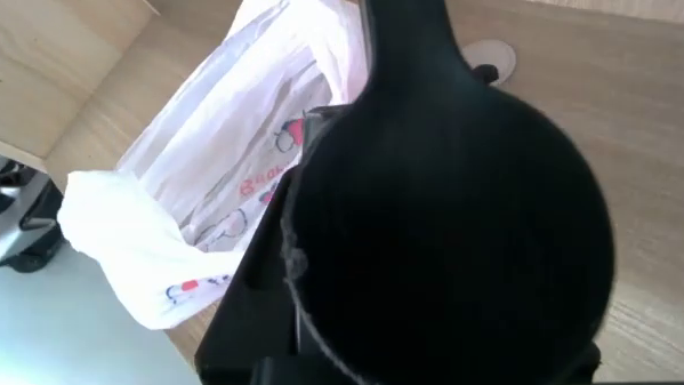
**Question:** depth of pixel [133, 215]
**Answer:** 298mm or so.

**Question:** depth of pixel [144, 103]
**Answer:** 524mm or so.

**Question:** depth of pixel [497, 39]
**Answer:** 357mm or so.

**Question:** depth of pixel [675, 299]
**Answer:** 230mm or so.

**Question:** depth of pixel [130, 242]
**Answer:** 289mm or so.

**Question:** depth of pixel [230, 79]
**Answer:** 367mm or so.

